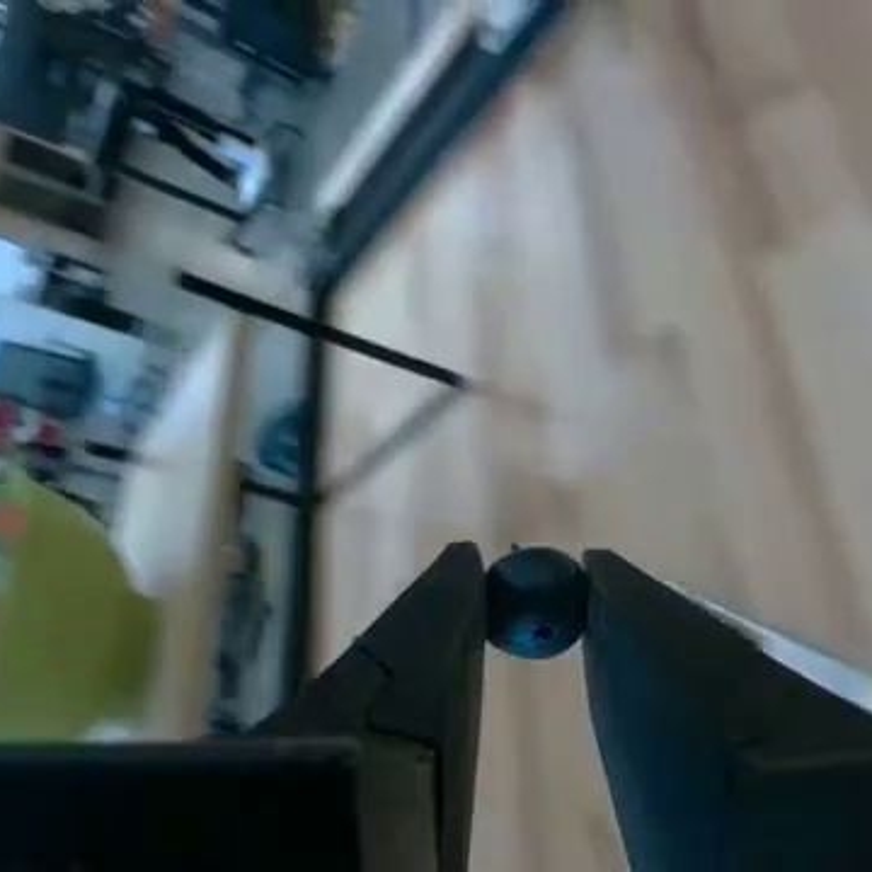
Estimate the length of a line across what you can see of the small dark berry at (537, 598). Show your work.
Physical span ≈ 1.5 cm
Endpoints: (537, 546), (537, 657)
Apparent span = 657 - 546 = 111 px
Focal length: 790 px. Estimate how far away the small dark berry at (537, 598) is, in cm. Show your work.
Distance from the camera = focal length * physical span / apparent span = 790 * 1.5 / 111 = 10.7 cm
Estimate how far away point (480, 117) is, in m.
0.578
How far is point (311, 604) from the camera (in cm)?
59.0
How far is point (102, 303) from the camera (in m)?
4.804
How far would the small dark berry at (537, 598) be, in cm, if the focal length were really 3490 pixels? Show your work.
Distance from the camera = focal length * physical span / apparent span = 3490 * 1.5 / 111 = 47.2 cm
